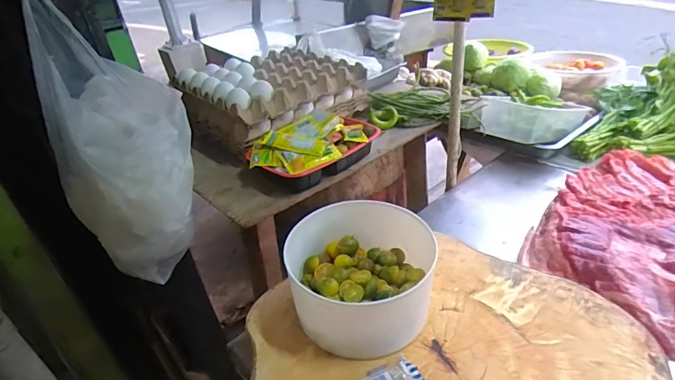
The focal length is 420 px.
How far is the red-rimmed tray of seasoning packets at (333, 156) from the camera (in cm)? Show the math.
Edges: (274, 179), (378, 127)
Physical size ≈ 19.4 cm
Apparent size = sqrt((378 - 274)^2 + (179 - 127)^2) = 116 px
Distance from the camera = focal length * physical size / apparent size = 420 * 19.4 / 116 = 70.2 cm
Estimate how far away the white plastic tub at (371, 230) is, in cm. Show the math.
Edges: (360, 200), (360, 359)
Physical size ≈ 18.7 cm
Apparent size = 359 - 200 = 159 px
Distance from the camera = focal length * physical size / apparent size = 420 * 18.7 / 159 = 49.4 cm
